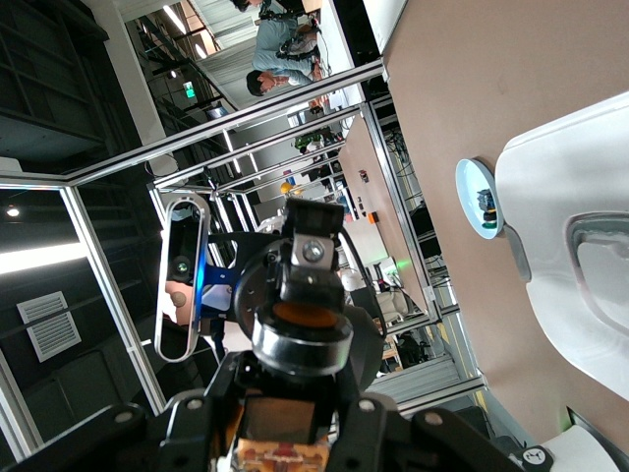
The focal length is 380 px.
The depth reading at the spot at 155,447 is 4.1in.
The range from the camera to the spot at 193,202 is 10.7in.
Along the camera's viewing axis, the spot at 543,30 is 18.9in out.
